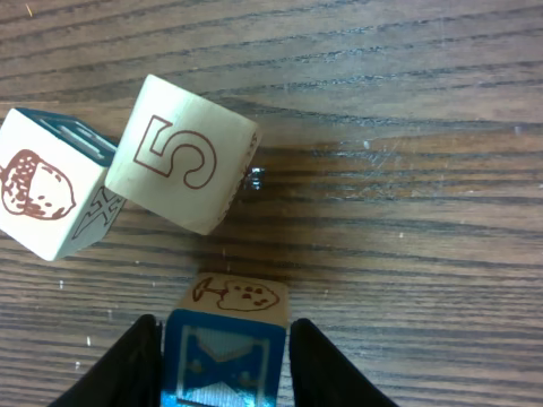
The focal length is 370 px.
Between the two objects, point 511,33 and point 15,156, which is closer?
point 15,156

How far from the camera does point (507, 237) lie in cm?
11.7

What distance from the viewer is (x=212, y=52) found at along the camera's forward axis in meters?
0.112

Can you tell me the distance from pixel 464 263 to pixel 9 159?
0.438ft

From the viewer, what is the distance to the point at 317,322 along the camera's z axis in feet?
0.402

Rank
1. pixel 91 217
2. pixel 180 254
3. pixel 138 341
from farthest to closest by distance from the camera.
1. pixel 180 254
2. pixel 91 217
3. pixel 138 341

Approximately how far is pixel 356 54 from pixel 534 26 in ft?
0.158

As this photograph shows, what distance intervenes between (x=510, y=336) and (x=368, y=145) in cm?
7.4

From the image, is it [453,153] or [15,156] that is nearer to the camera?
[15,156]

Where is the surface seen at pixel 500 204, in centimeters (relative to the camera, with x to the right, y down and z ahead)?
(6.8, 0.0, 11.6)

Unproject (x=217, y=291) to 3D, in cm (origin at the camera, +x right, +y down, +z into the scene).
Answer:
(-1.5, 2.5, 10.3)

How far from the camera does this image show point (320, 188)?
11.7 cm

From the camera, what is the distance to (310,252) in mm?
120

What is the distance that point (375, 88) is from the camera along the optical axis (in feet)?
0.369

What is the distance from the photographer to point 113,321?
0.411 feet

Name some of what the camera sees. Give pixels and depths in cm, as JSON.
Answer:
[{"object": "acorn cube", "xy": [34, 192], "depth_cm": 8.9}, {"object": "blue cube", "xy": [222, 339], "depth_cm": 8.4}, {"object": "circle", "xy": [235, 296], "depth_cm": 10.1}]

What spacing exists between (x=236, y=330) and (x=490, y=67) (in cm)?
10.2

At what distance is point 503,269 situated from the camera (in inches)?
4.66
